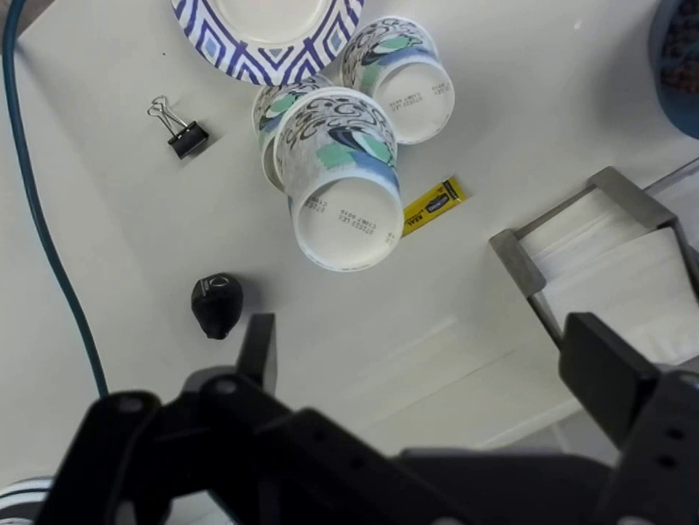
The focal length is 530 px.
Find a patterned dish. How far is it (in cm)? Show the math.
Position in the image: (266, 65)
Edge pixels: (191, 43), (346, 43)
Span in the image = 346 − 191 = 155 px
Physical span ≈ 12.4 cm
Depth = focal length × physical span / span in the image = 530 × 12.4 / 155 = 42.4 cm
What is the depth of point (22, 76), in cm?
46.8
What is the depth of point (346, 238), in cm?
32.0
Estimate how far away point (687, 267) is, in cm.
48.5
